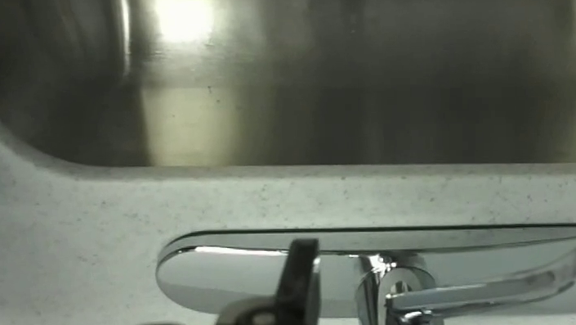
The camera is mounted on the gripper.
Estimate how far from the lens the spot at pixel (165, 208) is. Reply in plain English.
The spot at pixel (165, 208) has a depth from the camera of 12.0 in.
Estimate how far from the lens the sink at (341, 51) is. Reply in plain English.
The sink at (341, 51) has a depth from the camera of 15.9 in.
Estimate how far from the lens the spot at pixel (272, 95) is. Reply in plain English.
The spot at pixel (272, 95) has a depth from the camera of 15.8 in.
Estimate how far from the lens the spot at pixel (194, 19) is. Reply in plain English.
The spot at pixel (194, 19) has a depth from the camera of 15.6 in.
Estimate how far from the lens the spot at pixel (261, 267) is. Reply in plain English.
The spot at pixel (261, 267) has a depth from the camera of 12.5 in.
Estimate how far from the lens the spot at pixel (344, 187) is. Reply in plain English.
The spot at pixel (344, 187) has a depth from the camera of 11.7 in.
